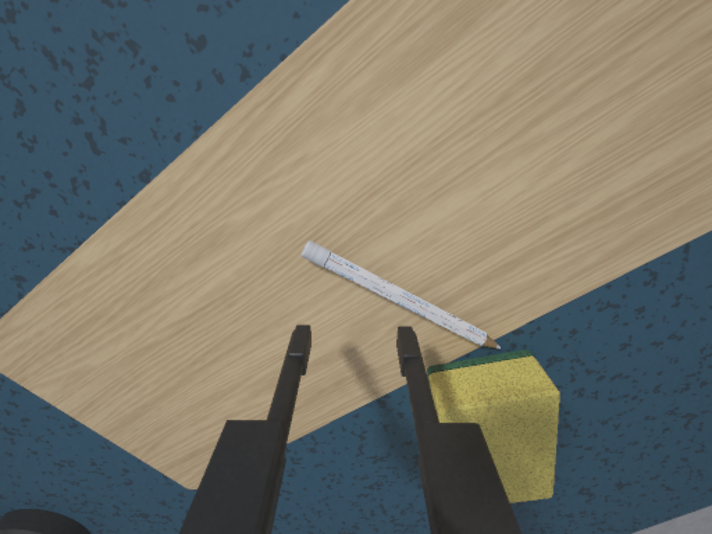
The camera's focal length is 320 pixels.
How far back from the lens is pixel <677, 152>? In cm, please.
17.1
What depth does the camera see the sponge at <505, 416> at? In cm, please.
20.3
How much distance separates the camera from pixel <231, 320>? In cm, please.
21.9
Depth estimate for the pencil at <395, 294>, please. In cm, please.
19.8
Is pixel <49, 34> less than 9 cm from the camera?
Nope
